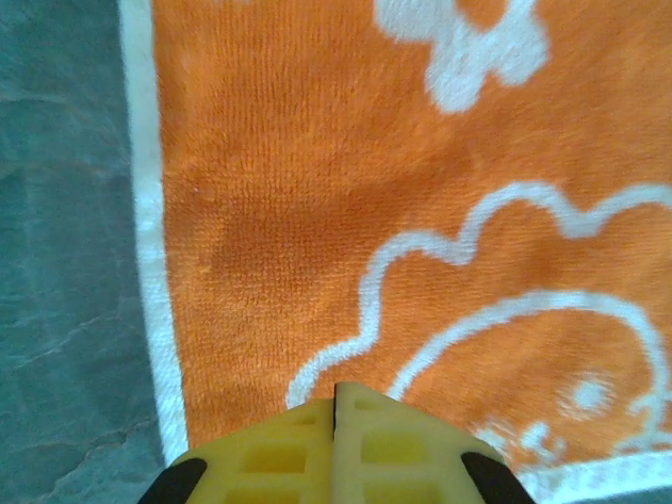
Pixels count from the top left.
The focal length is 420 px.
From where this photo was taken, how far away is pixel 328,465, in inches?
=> 2.4 in.
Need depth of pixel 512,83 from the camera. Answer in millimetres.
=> 125 mm.
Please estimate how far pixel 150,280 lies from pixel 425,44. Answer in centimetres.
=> 10.2 cm.
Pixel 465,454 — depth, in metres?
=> 0.063 m.
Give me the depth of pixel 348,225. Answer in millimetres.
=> 122 mm.
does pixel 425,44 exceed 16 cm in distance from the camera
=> No.
